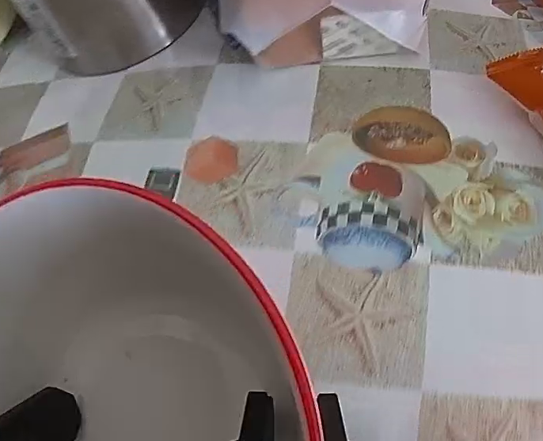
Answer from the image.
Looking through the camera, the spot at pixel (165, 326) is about 140 millimeters away.
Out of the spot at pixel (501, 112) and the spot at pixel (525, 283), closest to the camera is the spot at pixel (525, 283).
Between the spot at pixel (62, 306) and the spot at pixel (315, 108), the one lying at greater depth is the spot at pixel (315, 108).
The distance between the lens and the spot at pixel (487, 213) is 232 millimeters.
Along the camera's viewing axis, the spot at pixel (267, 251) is 243 millimeters out.
